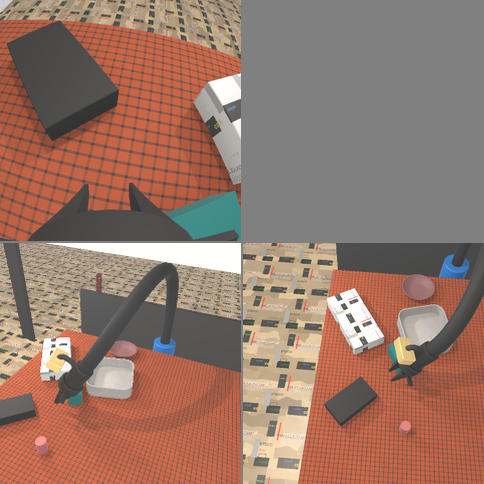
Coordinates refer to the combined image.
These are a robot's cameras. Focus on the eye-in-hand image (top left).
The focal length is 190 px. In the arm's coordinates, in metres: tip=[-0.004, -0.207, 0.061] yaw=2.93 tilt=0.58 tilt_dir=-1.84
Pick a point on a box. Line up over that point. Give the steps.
Box: at (61, 79)
Spot straight below the gripper: (107, 192)
Gap right in the picture ≈ -0.040 m
Gap up in the picture ≈ 0.097 m
Picture right, in the arm's axes = (cos(yaw), sin(yaw)) = (cos(2.93), sin(2.93)) = (-0.978, 0.210)
Picture up, in the arm's axes = (-sin(yaw), cos(yaw)) = (-0.210, -0.978)
Move = gap right × picture right + gap up × picture up = -0.040 × (-0.978, 0.210) + 0.097 × (-0.210, -0.978) = (0.019, -0.103) m
Target = tip + move = (-0.004, -0.207) + (0.019, -0.103) = (0.015, -0.310) m
Length of the move = √(0.019² + (-0.103)²) = 0.105 m
Lined up before the move (within 0.02 m)? 0.105 ≥ 0.02, so no
